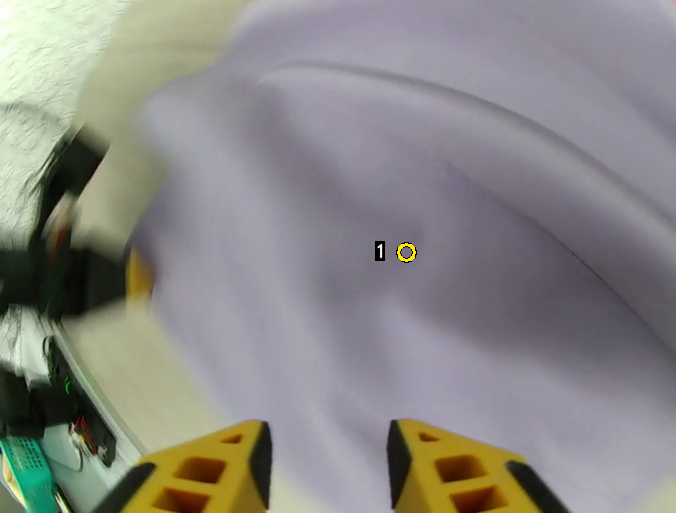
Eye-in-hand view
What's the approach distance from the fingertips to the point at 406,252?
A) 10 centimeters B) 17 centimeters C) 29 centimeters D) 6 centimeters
A
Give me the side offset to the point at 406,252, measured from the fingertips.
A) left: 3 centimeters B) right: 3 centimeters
B
